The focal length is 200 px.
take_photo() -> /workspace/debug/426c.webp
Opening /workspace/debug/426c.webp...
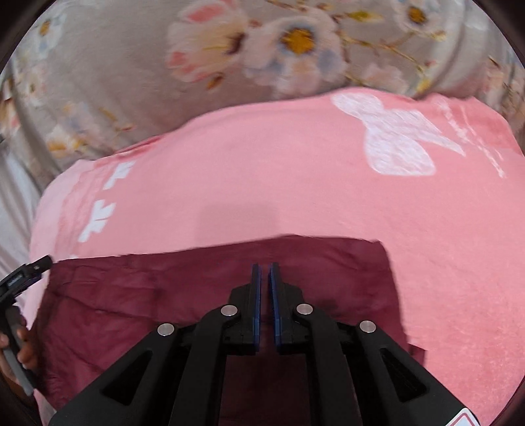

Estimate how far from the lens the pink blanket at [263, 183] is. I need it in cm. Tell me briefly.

Approximately 25 cm.

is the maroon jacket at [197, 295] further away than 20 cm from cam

No.

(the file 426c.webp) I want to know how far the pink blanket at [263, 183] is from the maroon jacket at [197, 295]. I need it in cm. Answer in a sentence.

I get 16 cm.

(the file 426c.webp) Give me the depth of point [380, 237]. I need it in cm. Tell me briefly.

About 17 cm from the camera.

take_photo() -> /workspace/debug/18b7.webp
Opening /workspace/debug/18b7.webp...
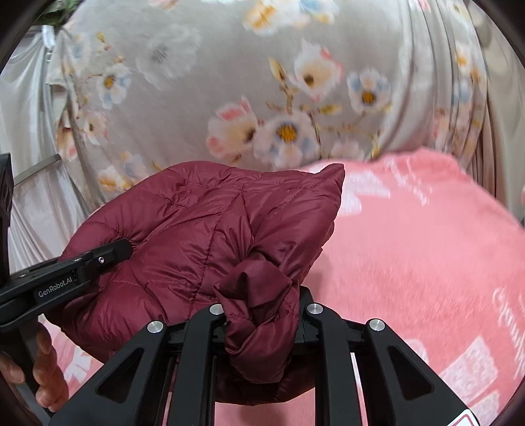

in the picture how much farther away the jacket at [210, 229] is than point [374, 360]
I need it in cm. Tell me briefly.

Approximately 8 cm.

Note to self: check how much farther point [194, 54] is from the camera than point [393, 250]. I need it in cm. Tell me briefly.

By about 7 cm.

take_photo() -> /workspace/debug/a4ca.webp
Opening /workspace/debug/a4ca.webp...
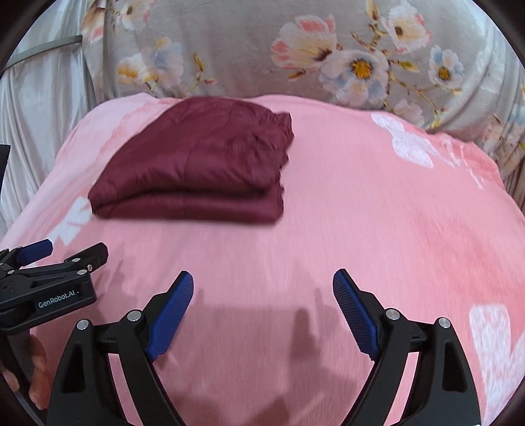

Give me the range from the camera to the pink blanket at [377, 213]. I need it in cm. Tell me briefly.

Roughly 22 cm from the viewpoint.

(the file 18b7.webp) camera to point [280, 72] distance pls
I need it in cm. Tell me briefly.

Close to 47 cm.

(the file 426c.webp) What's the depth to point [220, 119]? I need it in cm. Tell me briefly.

Somewhere near 39 cm.

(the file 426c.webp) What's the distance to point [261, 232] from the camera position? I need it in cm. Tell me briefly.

About 21 cm.

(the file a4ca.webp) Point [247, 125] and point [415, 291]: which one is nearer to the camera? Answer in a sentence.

Pretty sure it's point [415, 291].

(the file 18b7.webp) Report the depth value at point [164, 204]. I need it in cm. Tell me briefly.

16 cm, roughly.

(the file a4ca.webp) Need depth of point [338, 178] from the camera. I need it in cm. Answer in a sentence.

The camera is 27 cm from point [338, 178].

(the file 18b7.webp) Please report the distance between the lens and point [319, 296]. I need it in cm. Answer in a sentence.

It's 30 cm away.

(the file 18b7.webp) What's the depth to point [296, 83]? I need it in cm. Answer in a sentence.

It's about 49 cm away.

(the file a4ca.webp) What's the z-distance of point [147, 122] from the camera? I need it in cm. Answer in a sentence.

It's 44 cm away.

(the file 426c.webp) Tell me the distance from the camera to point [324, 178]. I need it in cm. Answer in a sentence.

That's 23 cm.

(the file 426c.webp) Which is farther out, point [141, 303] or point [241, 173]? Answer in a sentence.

Point [241, 173] is further.

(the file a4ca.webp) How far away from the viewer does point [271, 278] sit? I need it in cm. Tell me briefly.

Roughly 16 cm.

